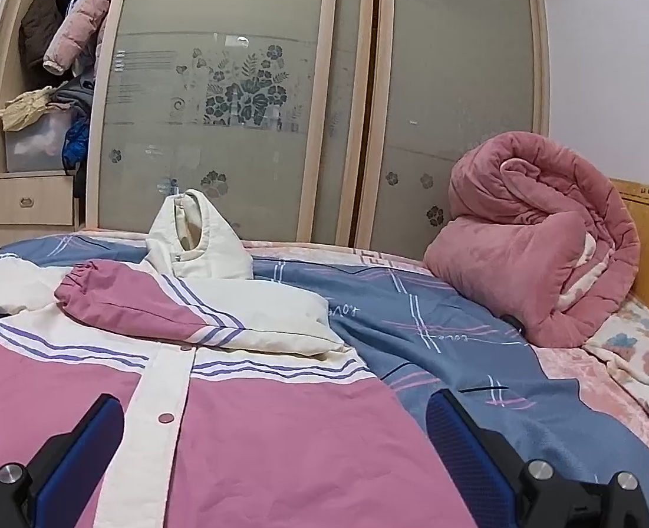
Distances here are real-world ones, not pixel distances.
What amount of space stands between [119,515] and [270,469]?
12.7 cm

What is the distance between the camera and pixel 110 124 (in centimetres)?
106.5

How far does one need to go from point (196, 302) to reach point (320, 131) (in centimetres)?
90.6

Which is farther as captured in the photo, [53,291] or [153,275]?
[153,275]

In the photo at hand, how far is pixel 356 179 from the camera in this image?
4.368 ft

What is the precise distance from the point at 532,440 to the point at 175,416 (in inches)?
15.22

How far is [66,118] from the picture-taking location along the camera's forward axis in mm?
1060

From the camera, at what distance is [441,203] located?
1.40m

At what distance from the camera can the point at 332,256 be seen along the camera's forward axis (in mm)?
1137

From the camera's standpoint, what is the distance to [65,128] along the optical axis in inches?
42.08

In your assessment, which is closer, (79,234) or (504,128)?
(79,234)

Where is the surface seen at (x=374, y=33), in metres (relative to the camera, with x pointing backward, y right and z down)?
(-1.192, 0.220, -0.887)

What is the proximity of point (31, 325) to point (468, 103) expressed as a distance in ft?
5.10

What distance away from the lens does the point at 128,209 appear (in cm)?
116.5

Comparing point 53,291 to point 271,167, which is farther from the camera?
point 271,167

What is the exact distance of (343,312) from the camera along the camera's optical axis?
2.237 ft

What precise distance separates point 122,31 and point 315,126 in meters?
0.81

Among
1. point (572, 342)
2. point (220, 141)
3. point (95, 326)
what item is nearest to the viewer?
point (95, 326)

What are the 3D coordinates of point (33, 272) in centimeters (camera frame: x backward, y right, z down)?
(-46.0, -47.8, 0.5)

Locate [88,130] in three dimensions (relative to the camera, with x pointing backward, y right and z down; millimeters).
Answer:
(-1063, -847, -514)

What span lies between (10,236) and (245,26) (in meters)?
1.27

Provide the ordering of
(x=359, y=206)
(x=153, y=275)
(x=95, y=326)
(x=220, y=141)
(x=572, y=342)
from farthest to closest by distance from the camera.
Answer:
(x=359, y=206) > (x=220, y=141) > (x=572, y=342) > (x=153, y=275) > (x=95, y=326)

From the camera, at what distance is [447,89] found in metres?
1.27
